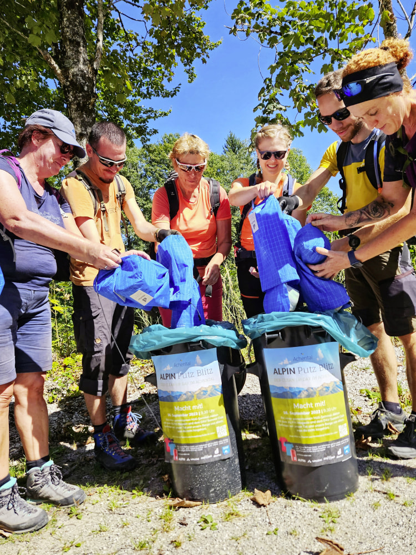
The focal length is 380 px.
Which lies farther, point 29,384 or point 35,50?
point 35,50

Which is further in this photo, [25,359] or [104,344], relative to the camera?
[104,344]

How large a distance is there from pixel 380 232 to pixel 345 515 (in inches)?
61.9

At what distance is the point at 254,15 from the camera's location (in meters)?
5.16

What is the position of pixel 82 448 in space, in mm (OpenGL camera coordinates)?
(-1041, -1420, -3137)

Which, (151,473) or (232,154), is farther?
(232,154)

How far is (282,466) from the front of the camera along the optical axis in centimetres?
208

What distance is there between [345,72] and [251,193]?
91cm

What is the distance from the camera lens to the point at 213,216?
297cm

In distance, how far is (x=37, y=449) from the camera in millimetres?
2275

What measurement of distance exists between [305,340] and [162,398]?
2.80 ft

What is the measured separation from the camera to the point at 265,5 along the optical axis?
4988mm

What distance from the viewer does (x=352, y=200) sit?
2.60 m

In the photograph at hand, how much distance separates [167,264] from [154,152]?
73.4 ft

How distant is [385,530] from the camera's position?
176 cm

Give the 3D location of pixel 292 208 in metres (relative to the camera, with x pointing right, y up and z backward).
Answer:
(0.54, 0.44, -2.44)

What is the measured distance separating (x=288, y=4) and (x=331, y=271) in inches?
179

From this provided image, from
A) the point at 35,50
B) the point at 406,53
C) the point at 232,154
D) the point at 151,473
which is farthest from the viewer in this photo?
the point at 232,154

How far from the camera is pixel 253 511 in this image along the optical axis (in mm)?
1989

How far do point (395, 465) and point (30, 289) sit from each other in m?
2.43

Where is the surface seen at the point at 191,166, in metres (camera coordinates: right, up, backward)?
(-0.13, 0.83, -2.80)

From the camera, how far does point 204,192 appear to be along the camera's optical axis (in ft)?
9.78

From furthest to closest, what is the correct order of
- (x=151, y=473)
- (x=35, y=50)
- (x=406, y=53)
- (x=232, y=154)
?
(x=232, y=154)
(x=35, y=50)
(x=151, y=473)
(x=406, y=53)
